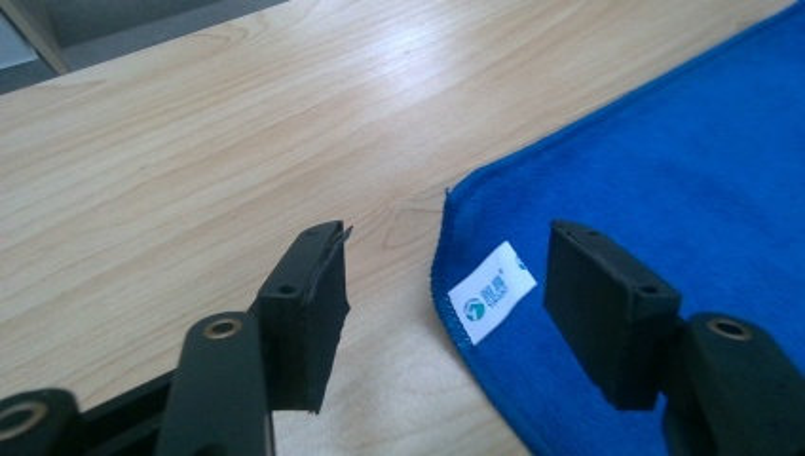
<question>Suppose a fan blew on the blue cloth near 674,170 from the side that faces the centre of the picture. Which way would it get pushed, left or right?</question>
<answer>right</answer>
<question>Sorting the image centre and the blue cloth near 674,170 by x ascending, which comes first, the centre or the object?</question>
<answer>the centre</answer>
